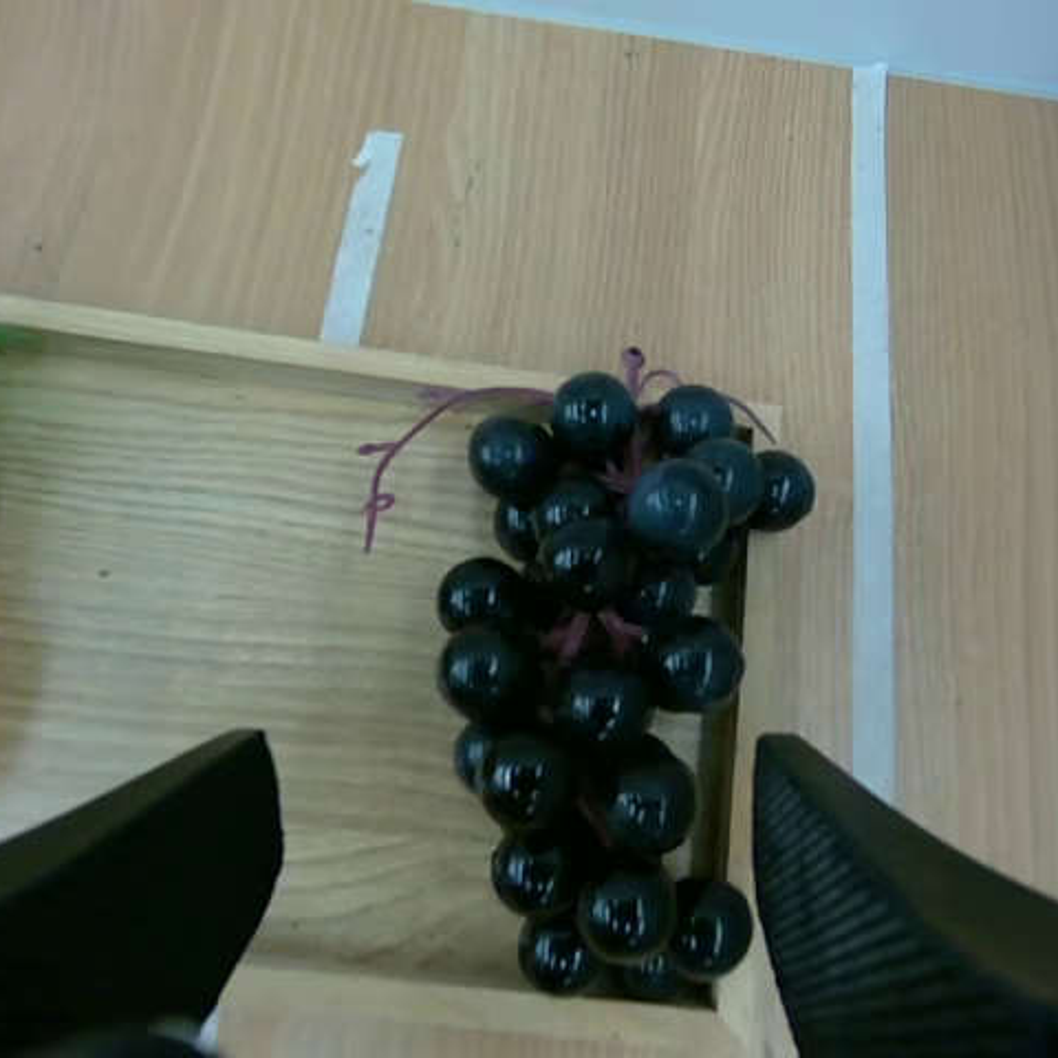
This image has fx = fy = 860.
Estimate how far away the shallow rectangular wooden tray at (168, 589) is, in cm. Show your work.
Physical span: about 15.9 cm
Opposite edges: (310, 1015), (405, 356)
Apparent span = sqrt((405 - 310)^2 + (1015 - 356)^2) = 666 px
Depth = focal length * physical span / apparent span = 860 * 15.9 / 666 = 20.5 cm
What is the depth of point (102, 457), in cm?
22.9
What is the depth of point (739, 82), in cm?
29.8
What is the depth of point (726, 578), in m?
0.234
